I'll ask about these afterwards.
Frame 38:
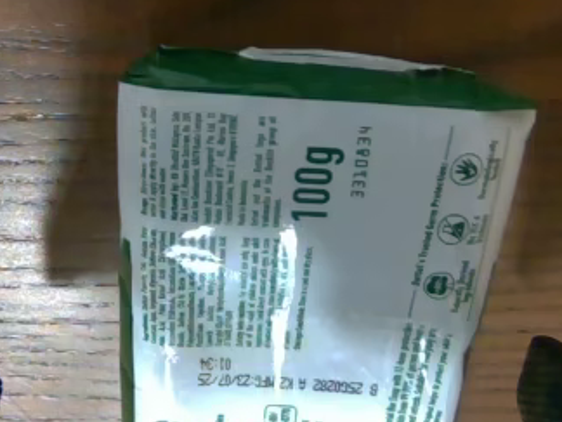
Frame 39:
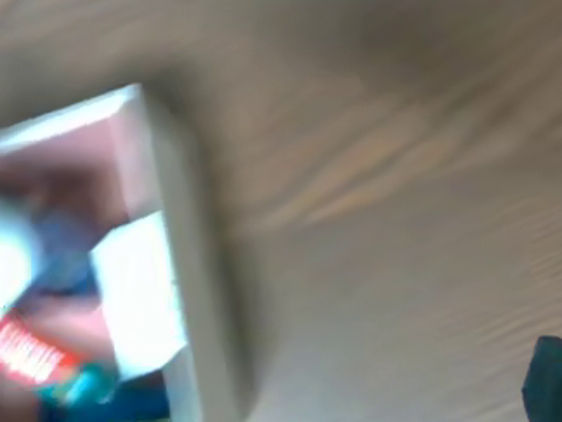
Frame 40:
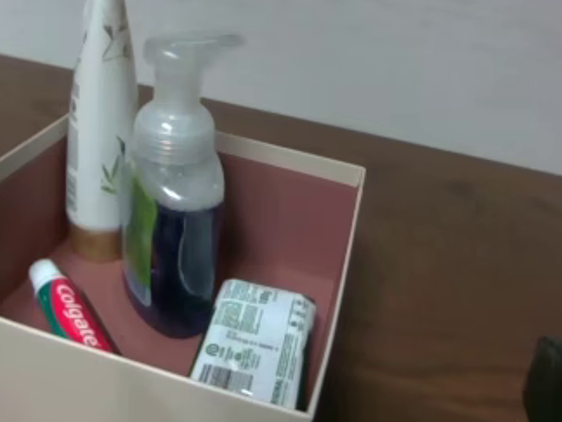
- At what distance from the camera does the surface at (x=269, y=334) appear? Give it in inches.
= 12
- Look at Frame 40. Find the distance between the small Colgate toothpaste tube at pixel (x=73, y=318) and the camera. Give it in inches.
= 11
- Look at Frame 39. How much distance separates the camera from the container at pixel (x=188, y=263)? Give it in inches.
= 12
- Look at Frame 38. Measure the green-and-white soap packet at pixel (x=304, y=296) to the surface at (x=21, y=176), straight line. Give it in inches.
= 2
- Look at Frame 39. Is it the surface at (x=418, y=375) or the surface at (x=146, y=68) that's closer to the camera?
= surface at (x=418, y=375)
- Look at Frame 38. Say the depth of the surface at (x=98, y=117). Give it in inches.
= 4
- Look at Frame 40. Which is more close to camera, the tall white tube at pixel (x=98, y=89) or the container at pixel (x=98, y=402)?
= container
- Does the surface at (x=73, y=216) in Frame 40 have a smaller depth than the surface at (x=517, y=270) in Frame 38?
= Nope.
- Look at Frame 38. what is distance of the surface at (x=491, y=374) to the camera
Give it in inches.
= 5
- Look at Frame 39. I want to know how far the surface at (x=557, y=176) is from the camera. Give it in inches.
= 13
